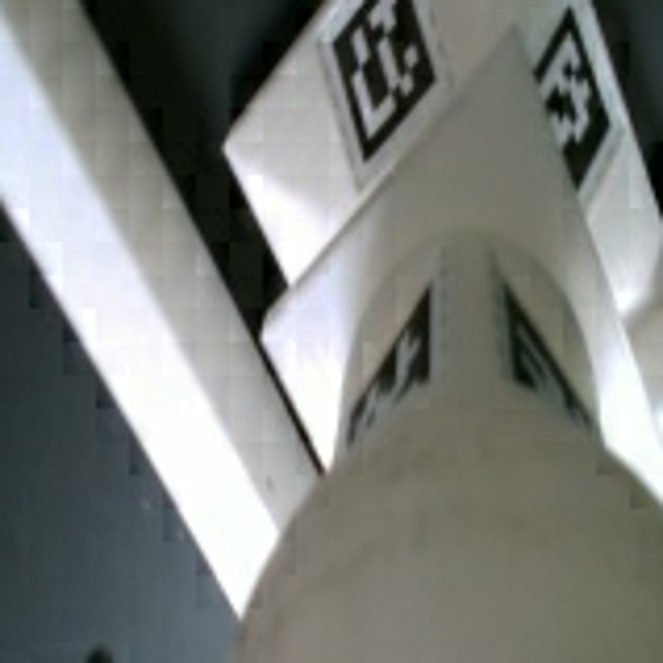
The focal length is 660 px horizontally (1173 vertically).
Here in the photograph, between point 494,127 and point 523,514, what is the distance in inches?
2.29

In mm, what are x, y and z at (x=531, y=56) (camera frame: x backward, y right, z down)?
(-146, 45, -34)

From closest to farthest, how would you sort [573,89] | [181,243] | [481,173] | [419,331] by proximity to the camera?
[419,331] → [481,173] → [573,89] → [181,243]

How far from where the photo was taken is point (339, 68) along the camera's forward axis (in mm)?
157

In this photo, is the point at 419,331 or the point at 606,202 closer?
the point at 419,331

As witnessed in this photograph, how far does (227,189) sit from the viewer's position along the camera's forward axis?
18.4 centimetres

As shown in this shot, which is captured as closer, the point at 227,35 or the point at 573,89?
the point at 573,89

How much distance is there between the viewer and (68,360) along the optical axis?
0.204 meters

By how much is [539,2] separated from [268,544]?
101 mm

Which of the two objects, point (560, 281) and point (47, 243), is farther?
point (47, 243)

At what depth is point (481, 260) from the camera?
0.288 ft

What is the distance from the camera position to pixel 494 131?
109 millimetres

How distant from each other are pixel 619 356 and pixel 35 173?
0.127 m

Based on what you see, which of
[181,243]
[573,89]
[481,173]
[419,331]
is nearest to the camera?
[419,331]

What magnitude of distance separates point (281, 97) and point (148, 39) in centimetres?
3.8

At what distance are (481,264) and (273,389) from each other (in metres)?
0.112

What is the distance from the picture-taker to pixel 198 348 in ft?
0.550

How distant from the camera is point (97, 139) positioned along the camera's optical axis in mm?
159

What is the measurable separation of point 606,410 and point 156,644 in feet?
0.546

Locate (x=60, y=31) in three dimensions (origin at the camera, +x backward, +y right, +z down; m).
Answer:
(-0.159, -0.063, -0.039)

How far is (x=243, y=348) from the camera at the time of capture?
0.185m

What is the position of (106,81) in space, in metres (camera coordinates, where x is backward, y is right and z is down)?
(-0.167, -0.055, -0.034)

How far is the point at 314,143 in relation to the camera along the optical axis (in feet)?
0.524
